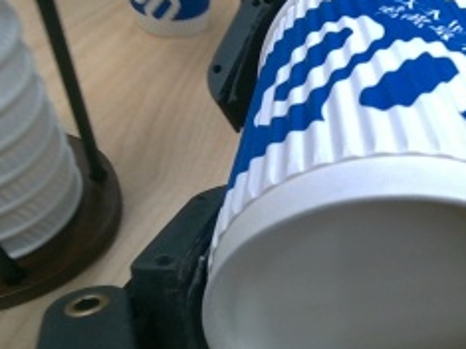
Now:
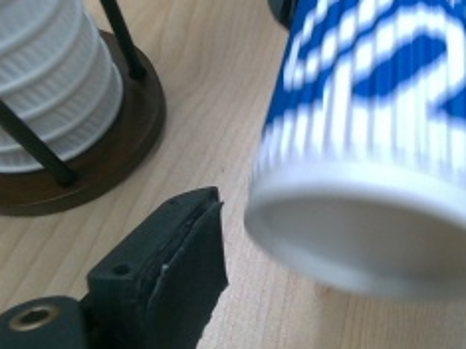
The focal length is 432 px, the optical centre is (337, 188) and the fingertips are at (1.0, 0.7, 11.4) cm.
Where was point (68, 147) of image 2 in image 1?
[20, 245]
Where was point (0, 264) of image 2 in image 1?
out of view
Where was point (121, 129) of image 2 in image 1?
[77, 228]
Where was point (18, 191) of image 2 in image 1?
out of view
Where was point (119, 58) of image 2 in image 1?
[82, 161]
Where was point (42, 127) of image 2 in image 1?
out of view
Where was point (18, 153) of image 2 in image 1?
out of view
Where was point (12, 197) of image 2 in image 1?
out of view
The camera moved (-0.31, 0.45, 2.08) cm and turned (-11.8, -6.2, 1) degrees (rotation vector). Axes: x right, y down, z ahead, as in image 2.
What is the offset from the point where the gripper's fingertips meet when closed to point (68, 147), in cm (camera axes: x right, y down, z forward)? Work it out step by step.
Same point in image 1: (20, 245)
Lens distortion: small
Corrected for the turn = (20, 245) rotated by (11.8, 6.2, -1) degrees = (89, 159)
Shift in x = 89 - 68 = 21 px
Pixels from centre = 89 - 337 = -248 px
Depth = (focal length * move right - pixels from centre * move ahead) / shift = (432 * (-0.31) - (-248) * 2.08) / 21 = (-133.92 - (-515.84)) / 21 = 381.92 / 21 = 18.2 cm
Right of the camera: about -11.5 cm
Down from the camera: about -1.7 cm
From the fingertips = (right, down, depth) - fingertips = (-11.5, -1.7, 18.2) - (1.0, 0.7, 11.4) = (-12.5, -2.4, 6.8) cm
Between the fingers? no
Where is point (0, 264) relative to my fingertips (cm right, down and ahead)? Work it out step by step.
Same point in image 1: out of view, so can't triangulate
Estimated depth: about 17.7 cm
Right of the camera: about -14.0 cm
Down from the camera: about 3.2 cm
From the fingertips = (right, down, depth) - fingertips = (-14.0, 3.2, 17.7) - (1.0, 0.7, 11.4) = (-15.0, 2.5, 6.3) cm
Between the fingers? no
